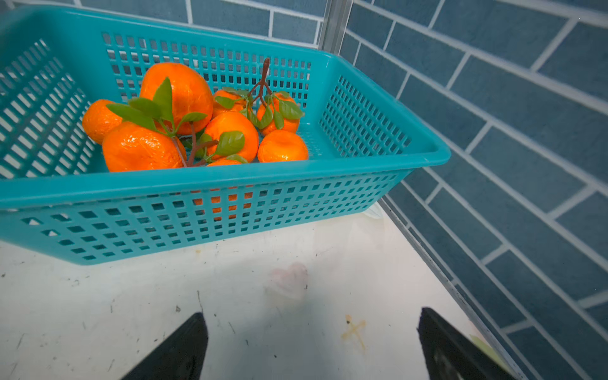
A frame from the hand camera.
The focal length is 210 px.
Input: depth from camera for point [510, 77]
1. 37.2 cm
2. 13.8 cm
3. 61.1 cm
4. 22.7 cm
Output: 4
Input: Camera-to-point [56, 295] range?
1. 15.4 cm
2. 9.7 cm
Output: 1
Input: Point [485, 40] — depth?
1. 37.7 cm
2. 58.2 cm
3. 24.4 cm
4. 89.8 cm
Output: 3
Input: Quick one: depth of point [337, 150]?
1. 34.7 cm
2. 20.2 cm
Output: 1
